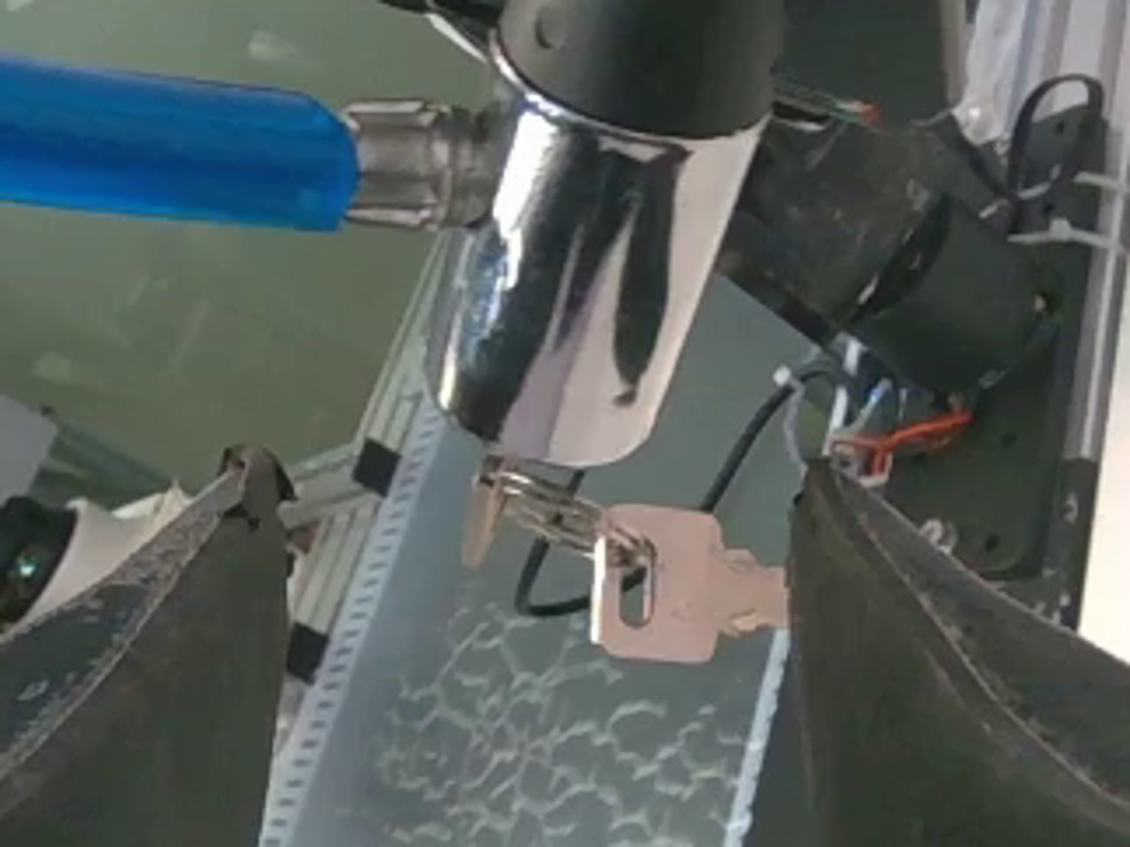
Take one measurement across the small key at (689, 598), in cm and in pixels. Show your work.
Real span ≈ 1.8 cm
Edges: (689, 512), (689, 659)
Apparent span = 659 - 512 = 147 px
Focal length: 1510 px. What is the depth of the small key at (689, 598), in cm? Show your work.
Depth = focal length × real span / apparent span = 1510 × 1.8 / 147 = 18.5 cm
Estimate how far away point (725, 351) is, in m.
0.703
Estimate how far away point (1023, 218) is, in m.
0.570
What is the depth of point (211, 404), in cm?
216.1
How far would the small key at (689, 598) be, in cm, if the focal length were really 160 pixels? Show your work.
Depth = focal length × real span / apparent span = 160 × 1.8 / 147 = 2.0 cm
